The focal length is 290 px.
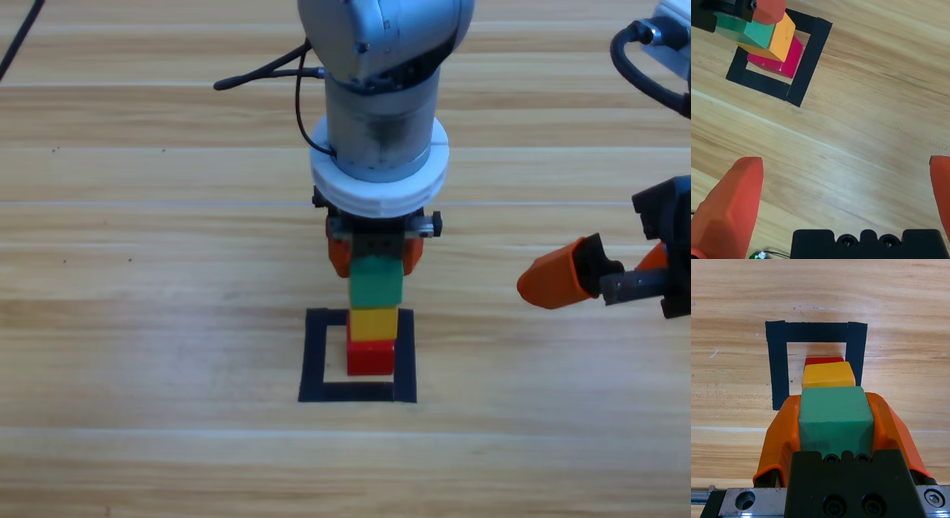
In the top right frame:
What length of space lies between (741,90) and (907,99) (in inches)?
7.71

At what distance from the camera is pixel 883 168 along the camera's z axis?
316 millimetres

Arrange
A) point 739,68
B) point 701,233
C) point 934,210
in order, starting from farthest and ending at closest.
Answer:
1. point 739,68
2. point 934,210
3. point 701,233

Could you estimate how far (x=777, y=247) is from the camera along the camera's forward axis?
33.9 centimetres

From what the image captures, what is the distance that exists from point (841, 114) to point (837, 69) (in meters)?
0.051

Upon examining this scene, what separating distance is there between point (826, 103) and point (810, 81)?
3.2 cm

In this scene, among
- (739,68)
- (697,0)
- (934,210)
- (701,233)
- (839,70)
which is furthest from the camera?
(739,68)

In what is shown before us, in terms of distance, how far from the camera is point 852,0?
1.097 ft

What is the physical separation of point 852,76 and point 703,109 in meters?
0.189

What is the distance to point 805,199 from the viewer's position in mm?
335

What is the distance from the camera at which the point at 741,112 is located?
35.9cm

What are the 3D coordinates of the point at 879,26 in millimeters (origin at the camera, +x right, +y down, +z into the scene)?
(65, -114, 326)

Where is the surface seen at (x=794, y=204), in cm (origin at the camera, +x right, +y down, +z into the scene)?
(-3.0, 8.8, 33.7)

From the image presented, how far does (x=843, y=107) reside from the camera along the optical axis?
33.0cm

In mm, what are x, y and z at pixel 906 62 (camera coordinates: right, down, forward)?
(93, -73, 317)

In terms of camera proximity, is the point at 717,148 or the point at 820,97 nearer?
the point at 820,97

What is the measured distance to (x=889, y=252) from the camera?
0.073 m

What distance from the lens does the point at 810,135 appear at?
1.107ft

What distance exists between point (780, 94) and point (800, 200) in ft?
0.418

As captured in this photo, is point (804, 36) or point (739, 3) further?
point (804, 36)

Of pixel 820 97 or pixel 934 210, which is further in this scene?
pixel 820 97

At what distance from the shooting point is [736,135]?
359 millimetres

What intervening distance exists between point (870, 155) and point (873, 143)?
0.014m
